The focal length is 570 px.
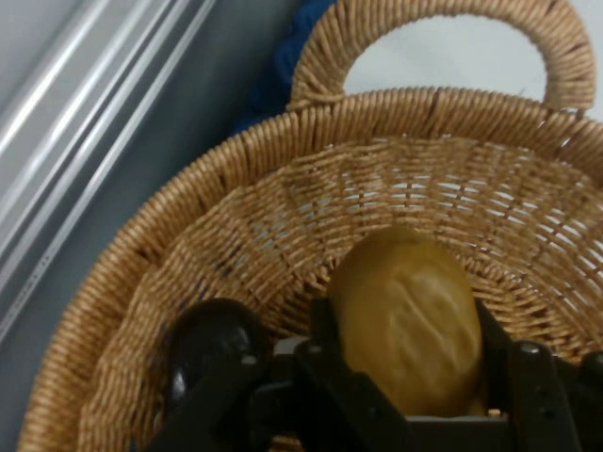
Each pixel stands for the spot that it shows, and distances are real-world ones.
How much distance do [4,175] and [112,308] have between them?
14.2 cm

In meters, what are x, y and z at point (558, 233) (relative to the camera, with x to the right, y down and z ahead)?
(0.114, 0.003, 0.256)

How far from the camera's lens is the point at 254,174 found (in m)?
0.244

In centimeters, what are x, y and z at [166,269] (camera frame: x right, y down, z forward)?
(-5.6, 1.8, 23.6)

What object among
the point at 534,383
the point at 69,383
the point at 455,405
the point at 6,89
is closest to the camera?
the point at 534,383

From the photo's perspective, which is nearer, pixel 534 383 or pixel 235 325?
pixel 534 383

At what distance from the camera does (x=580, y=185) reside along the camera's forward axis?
245 millimetres

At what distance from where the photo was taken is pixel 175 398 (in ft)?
0.713

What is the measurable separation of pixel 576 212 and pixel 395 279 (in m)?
0.135

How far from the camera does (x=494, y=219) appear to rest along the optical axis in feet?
0.872

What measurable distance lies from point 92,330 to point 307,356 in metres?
0.117

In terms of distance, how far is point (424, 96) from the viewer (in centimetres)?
24.0

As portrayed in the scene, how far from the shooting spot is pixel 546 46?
215 millimetres

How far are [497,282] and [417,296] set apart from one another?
5.11 inches

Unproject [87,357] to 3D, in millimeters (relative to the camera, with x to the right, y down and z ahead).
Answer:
(-80, 49, 213)

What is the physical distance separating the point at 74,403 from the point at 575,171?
219mm

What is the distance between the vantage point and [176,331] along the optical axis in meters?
0.230

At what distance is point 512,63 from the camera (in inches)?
16.64

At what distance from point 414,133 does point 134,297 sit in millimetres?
137

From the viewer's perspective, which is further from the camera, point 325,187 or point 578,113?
point 325,187

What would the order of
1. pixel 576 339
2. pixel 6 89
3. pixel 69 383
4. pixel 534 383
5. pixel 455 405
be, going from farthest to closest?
1. pixel 6 89
2. pixel 576 339
3. pixel 69 383
4. pixel 455 405
5. pixel 534 383

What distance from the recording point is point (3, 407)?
0.404 m

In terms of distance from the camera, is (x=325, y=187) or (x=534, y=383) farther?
(x=325, y=187)
